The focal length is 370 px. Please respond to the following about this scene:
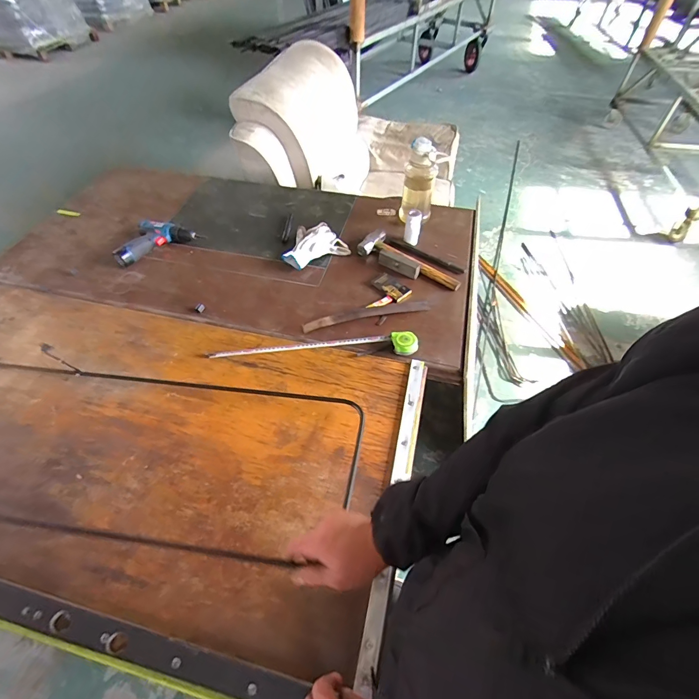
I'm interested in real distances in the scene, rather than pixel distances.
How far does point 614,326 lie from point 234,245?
1943 mm

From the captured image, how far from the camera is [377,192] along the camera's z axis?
218.8cm

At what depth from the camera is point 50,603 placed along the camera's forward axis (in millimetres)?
597

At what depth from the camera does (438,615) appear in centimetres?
30.6

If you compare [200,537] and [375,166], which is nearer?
[200,537]

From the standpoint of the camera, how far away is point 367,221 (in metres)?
1.231

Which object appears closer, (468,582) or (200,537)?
(468,582)

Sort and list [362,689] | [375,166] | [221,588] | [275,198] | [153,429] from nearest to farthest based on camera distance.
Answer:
[362,689]
[221,588]
[153,429]
[275,198]
[375,166]

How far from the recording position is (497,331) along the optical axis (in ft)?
6.263

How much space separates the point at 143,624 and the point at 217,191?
3.991ft

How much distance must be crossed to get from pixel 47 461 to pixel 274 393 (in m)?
0.450

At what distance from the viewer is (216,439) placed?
0.761 meters

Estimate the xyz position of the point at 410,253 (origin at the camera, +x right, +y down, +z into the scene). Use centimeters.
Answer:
(17.4, -27.6, 107.8)

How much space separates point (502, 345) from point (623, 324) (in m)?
0.699

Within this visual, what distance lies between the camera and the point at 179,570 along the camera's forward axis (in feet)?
2.069

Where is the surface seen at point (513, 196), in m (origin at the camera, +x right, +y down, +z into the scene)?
(1.125, -1.054, 2.571)

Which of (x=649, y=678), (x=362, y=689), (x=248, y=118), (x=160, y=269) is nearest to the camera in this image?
(x=649, y=678)

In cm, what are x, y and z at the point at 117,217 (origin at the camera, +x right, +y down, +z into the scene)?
(-77.0, -43.6, 124.0)

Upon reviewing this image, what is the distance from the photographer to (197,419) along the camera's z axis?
790 millimetres

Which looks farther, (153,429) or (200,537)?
(153,429)

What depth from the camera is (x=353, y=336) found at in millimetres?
902

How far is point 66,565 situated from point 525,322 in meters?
1.978

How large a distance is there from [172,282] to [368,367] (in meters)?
0.602
